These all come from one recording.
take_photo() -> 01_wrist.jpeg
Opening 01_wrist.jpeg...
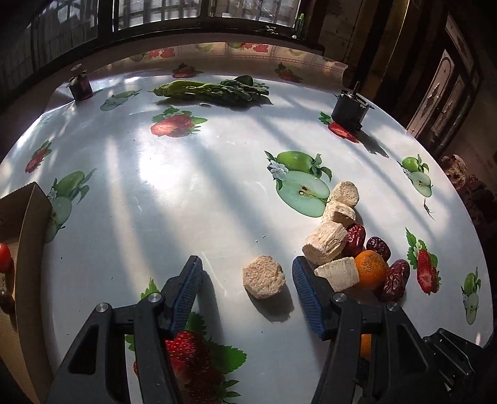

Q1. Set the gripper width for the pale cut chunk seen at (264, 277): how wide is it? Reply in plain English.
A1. The pale cut chunk seen at (264, 277) measures 26 millimetres across.

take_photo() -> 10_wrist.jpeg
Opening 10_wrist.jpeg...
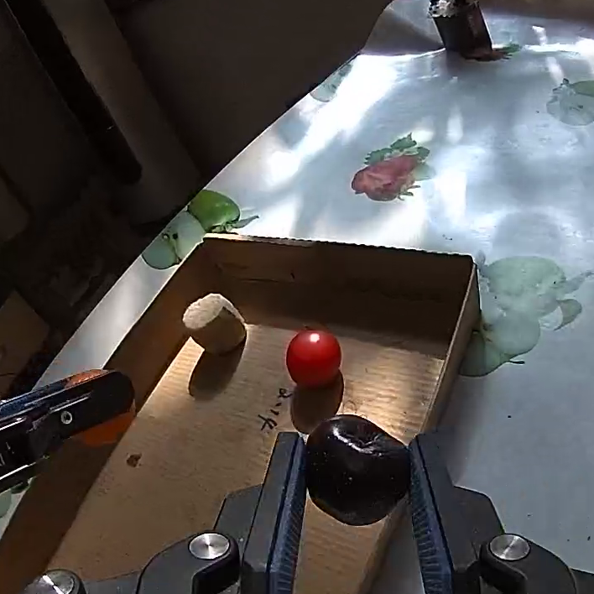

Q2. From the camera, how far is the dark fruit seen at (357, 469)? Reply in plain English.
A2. In this image, the depth of the dark fruit seen at (357, 469) is roughly 113 millimetres.

